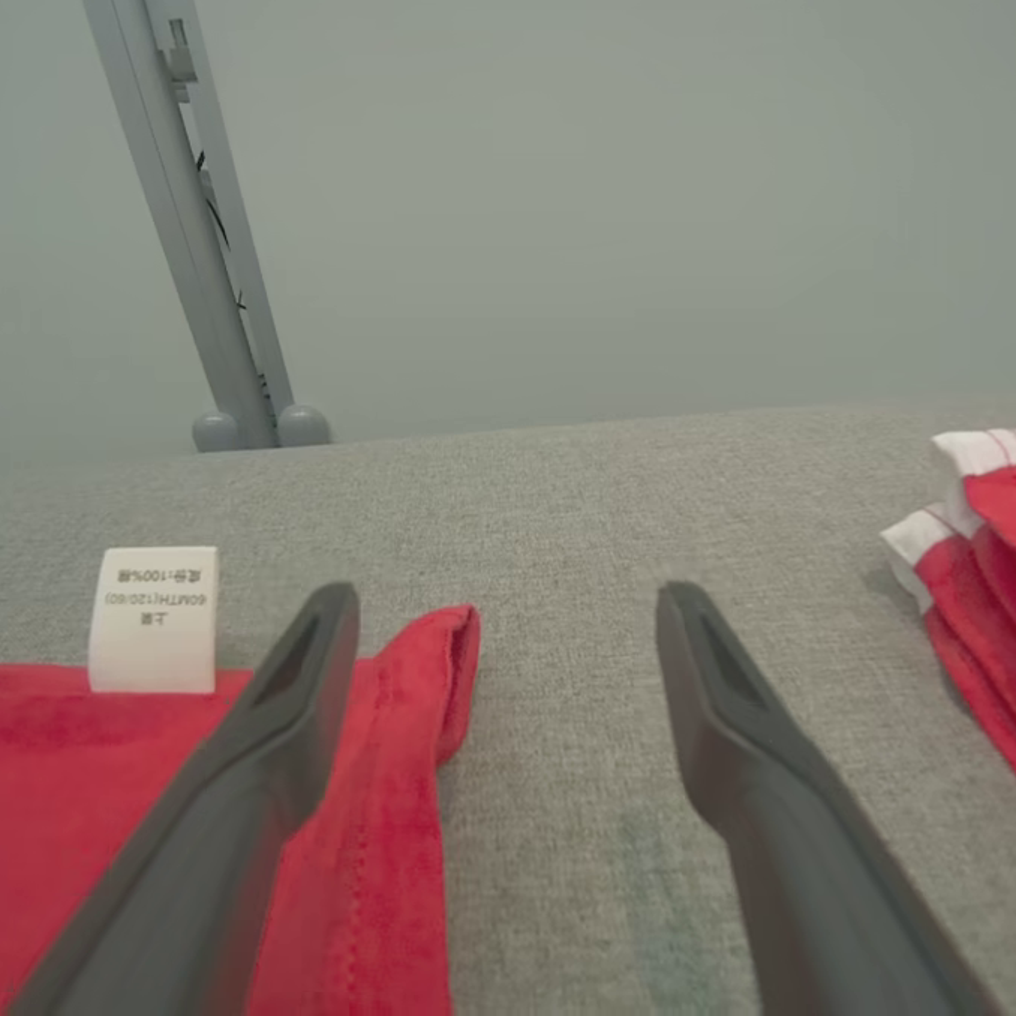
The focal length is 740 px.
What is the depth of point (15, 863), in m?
0.13
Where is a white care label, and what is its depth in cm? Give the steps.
Pixel: (150, 639)
Opposite edges: (152, 690), (154, 548)
Size in the image = sqrt((154 - 152)^2 + (690 - 548)^2) = 142 px
Actual size ≈ 3.0 cm
Depth = focal length * actual size / size in the image = 740 * 3.0 / 142 = 15.6 cm
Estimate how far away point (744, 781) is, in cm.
7.6
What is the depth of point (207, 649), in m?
0.15
